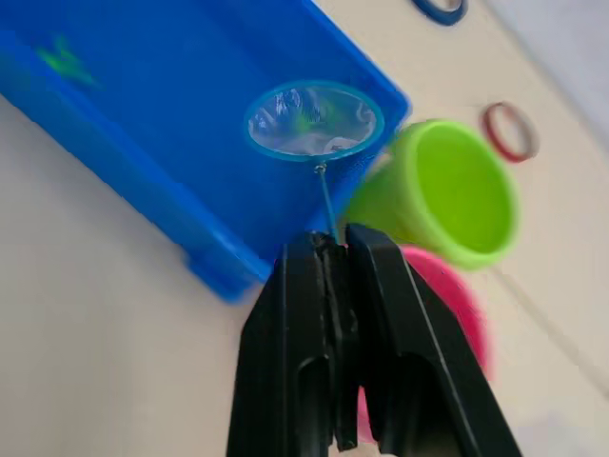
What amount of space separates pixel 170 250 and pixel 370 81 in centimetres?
19.3

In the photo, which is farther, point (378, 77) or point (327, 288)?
point (378, 77)

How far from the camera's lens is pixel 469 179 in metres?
0.30

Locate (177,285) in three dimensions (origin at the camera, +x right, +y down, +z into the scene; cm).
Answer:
(-8.4, 3.9, 24.6)

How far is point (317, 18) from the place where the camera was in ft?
0.90

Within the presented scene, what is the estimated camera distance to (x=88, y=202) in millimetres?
237

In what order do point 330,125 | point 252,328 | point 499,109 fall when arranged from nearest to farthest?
point 252,328, point 330,125, point 499,109

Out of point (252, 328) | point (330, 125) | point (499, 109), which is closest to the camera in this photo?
point (252, 328)

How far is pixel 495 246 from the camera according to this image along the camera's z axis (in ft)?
0.88

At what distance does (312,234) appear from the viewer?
0.281ft

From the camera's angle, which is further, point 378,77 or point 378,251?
point 378,77

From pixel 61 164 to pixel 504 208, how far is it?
0.31 metres

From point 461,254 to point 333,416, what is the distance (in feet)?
0.68

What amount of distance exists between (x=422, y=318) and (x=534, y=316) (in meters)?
0.42

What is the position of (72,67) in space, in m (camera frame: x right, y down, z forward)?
(-0.156, -0.106, 0.246)

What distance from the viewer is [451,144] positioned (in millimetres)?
287

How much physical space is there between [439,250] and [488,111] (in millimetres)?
320

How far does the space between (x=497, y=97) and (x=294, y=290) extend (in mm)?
549

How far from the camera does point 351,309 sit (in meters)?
0.07

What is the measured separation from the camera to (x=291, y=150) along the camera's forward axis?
0.21 metres

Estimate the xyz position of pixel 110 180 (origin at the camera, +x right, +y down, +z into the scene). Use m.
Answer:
(-0.125, -0.029, 0.239)

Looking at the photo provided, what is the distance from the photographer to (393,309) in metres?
0.06

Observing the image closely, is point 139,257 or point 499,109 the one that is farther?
point 499,109
